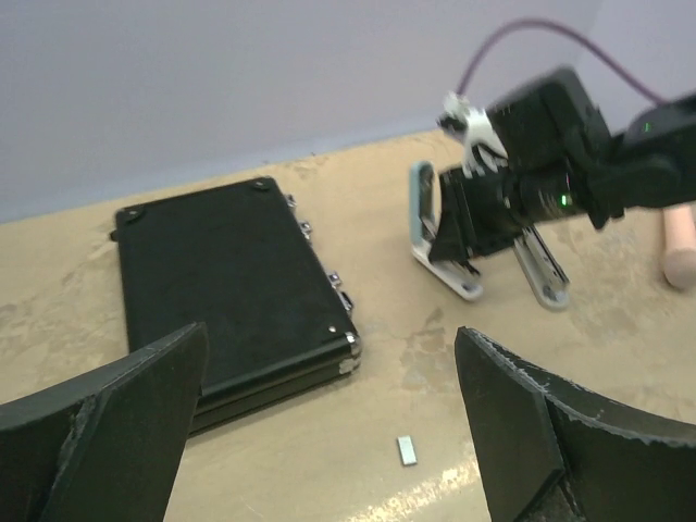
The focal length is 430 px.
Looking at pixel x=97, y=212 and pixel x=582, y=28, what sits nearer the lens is pixel x=97, y=212.
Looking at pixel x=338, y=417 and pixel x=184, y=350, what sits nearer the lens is pixel x=184, y=350.
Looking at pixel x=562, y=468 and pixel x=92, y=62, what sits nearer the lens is pixel x=562, y=468.
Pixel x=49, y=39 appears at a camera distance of 50 centimetres.
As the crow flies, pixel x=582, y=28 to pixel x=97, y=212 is 93 centimetres.
